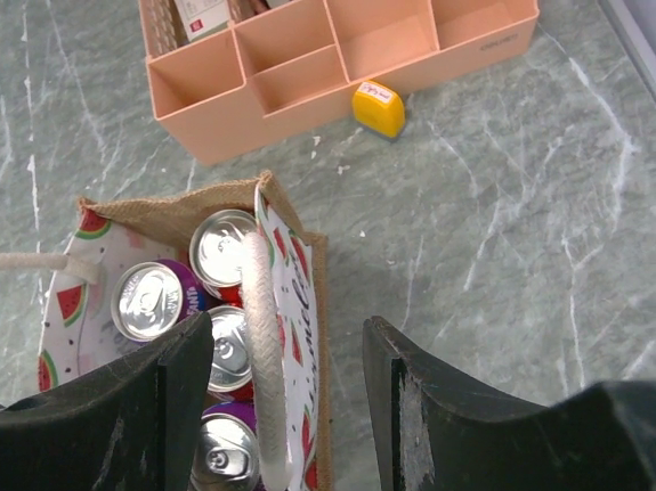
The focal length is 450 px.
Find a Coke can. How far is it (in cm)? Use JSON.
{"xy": [216, 247], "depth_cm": 29.7}
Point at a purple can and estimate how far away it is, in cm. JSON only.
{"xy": [225, 481], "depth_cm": 26.0}
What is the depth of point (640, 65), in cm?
37.3
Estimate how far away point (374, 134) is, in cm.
41.7
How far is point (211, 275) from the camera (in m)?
0.296
